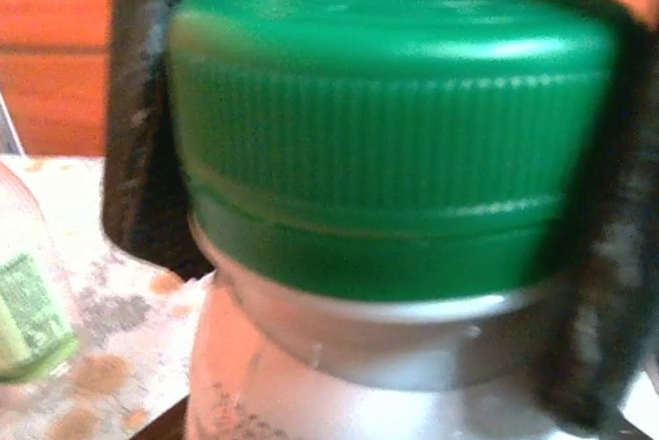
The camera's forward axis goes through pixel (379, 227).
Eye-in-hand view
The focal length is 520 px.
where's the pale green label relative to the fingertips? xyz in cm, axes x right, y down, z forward (-21.1, 2.4, 19.6)
